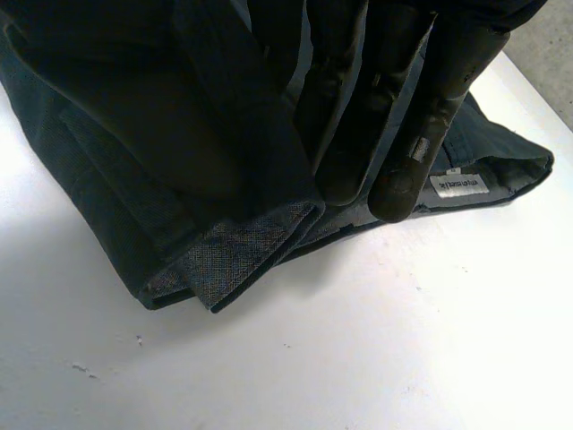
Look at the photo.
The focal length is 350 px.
1. At which pixel can you see the white label, and how far away, in inches?
(457,184), 10 inches
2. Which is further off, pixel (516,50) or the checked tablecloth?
no checked tablecloth in view
3. What's the distance from my viewpoint to pixel (548,250)? [inches] Roughly is fine.
11 inches
4. What is the depth value of pixel (414,409)? [inches] Roughly is fine.
6 inches
